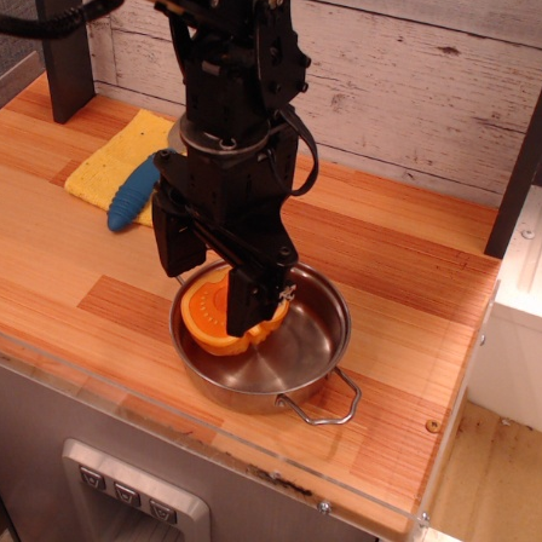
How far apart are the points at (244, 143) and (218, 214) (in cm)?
4.1
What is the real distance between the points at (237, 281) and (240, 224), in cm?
2.7
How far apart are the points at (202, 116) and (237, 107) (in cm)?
2.0
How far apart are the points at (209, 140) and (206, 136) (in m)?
0.004
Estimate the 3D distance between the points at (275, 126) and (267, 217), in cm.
4.5
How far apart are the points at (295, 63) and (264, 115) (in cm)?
2.5
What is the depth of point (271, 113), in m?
0.309
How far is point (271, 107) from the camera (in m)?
0.306
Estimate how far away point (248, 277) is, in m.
0.339
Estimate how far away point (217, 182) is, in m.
0.327
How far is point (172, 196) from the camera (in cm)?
37.9
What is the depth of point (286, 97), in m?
0.315
